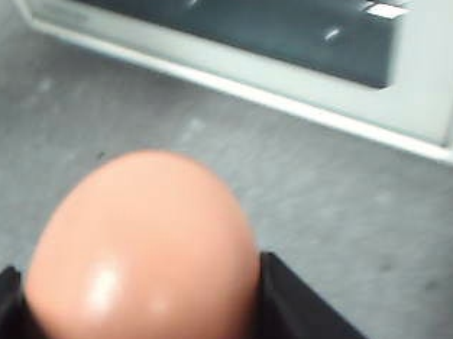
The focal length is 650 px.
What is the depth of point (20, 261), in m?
0.419
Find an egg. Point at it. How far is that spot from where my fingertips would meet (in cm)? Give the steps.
Where the fingertips would meet: pixel (141, 282), depth ≈ 12.3 cm
Egg: pixel (142, 280), depth ≈ 9.9 cm
Ahead = object depth - fingertip depth = 9.9 - 12.3 = -2.4 cm
Right of the fingertips ≈ 0.0 cm
Down from the fingertips ≈ -0.6 cm
Distance = √(ahead² + right² + down²) = √((-2.4)² + 0.0² + (-0.6)²) = 2.5 cm
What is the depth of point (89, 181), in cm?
11.7
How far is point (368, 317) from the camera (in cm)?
35.1
